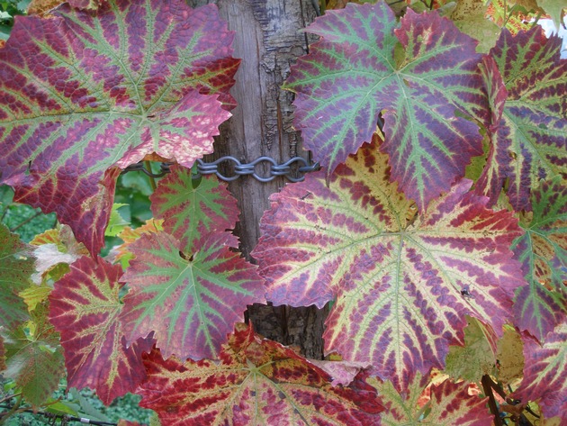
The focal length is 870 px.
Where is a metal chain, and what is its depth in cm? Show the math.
Position in the image: (243, 168)
Edge pixels: (124, 170), (319, 168)
Span in the image = √((319 − 124)² + (170 − 168)²) = 195 px
Actual span ≈ 11.5 cm
Distance from the camera = focal length × actual span ÷ span in the image = 870 × 11.5 ÷ 195 = 51.3 cm
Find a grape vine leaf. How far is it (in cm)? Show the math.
Position in the image: (387, 264)
Edge pixels: (260, 229), (511, 299)
Span in the image = √((511 − 260)² + (299 − 229)²) = 261 px
Actual span ≈ 14.5 cm
Distance from the camera = focal length × actual span ÷ span in the image = 870 × 14.5 ÷ 261 = 48.3 cm
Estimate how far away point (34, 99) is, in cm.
48.2
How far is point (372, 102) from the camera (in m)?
0.472
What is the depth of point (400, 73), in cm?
48.7
